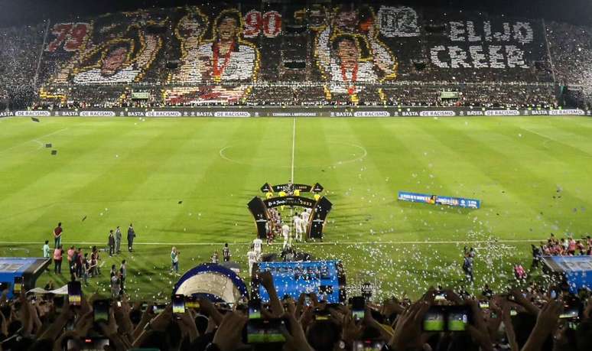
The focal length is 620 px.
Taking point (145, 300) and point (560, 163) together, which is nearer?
point (145, 300)

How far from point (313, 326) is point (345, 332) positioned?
49 centimetres

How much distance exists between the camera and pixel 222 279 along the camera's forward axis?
49.6 feet

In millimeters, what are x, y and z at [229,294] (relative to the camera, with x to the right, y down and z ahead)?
(-1578, 2828, 14789)

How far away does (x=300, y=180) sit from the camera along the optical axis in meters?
37.3

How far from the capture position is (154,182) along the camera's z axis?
38000 millimetres

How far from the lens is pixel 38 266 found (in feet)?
70.3

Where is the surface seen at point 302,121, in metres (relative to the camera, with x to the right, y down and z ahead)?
(0.71, -5.88, 68.12)

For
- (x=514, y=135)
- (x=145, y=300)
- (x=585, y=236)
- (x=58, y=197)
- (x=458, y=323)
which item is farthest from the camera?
(x=514, y=135)

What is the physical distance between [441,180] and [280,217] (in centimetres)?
1211

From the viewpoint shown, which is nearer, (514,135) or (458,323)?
(458,323)

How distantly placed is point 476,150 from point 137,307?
41618 millimetres

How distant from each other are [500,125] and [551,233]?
38075 millimetres

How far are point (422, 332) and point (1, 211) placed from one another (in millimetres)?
30086

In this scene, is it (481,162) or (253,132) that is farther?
(253,132)

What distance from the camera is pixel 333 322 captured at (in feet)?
25.2

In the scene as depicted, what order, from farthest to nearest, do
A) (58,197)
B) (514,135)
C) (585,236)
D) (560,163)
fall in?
1. (514,135)
2. (560,163)
3. (58,197)
4. (585,236)

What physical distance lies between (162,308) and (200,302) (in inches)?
78.5

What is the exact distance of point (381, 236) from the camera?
2798cm

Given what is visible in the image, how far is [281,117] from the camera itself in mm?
72812

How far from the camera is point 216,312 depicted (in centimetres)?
799

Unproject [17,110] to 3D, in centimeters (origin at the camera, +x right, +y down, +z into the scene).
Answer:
(-3535, -824, 7862)

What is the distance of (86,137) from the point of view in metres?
56.6
